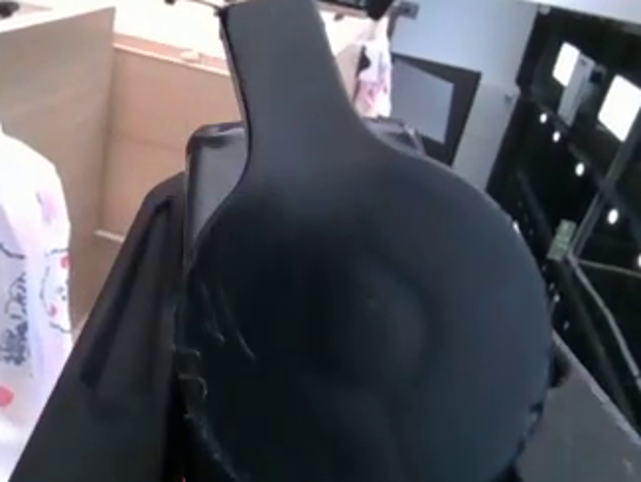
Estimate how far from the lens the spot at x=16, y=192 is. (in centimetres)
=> 48.4 cm.
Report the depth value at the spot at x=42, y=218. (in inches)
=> 19.4 in.
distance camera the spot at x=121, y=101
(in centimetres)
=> 87.3 cm.
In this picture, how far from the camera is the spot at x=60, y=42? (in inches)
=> 26.7 in.
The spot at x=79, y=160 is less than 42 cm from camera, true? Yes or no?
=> No.
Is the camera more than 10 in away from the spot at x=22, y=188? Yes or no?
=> Yes.
